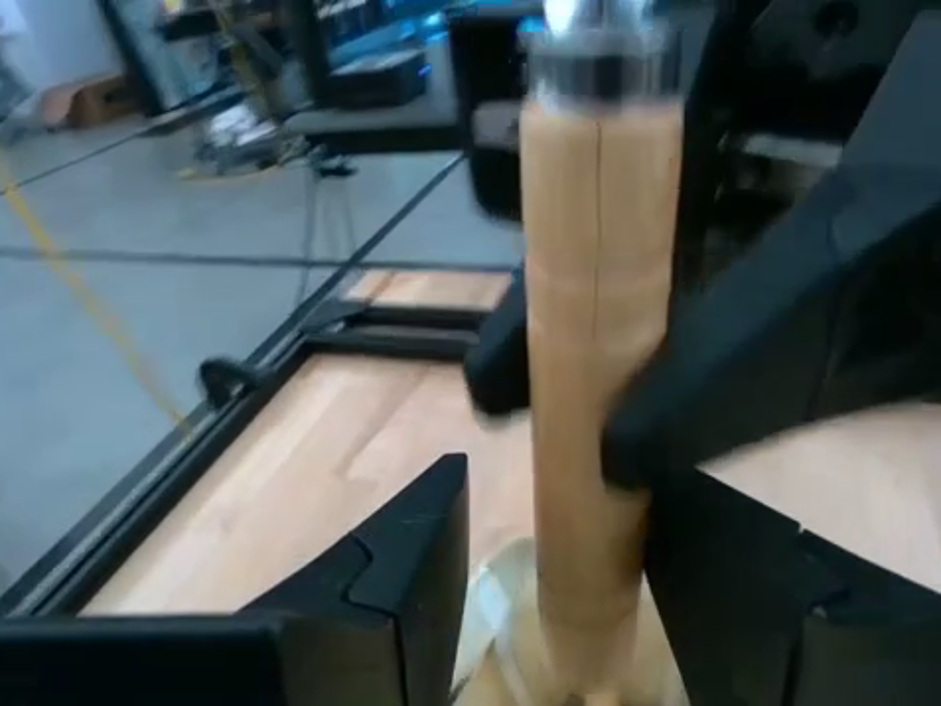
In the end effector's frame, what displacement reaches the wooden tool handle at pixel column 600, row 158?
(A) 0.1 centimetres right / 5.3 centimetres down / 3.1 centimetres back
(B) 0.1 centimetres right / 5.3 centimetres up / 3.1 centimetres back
B
